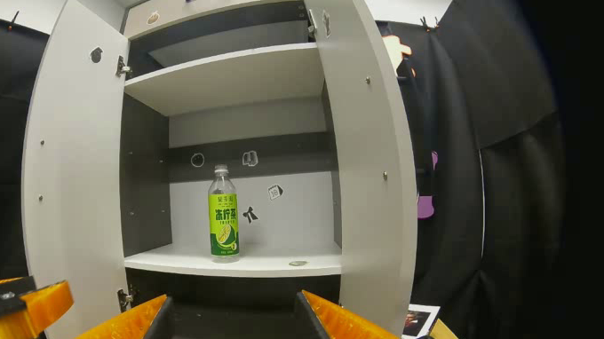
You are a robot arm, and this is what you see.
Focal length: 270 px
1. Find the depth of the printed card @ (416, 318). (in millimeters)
489 millimeters.
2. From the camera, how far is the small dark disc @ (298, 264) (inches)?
18.6 inches.
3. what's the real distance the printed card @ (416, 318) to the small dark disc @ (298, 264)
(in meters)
0.352 meters.
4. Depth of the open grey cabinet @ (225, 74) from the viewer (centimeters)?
55.8 centimeters.
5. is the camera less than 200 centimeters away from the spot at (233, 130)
Yes.
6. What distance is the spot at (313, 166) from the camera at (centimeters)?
74.4 centimeters.
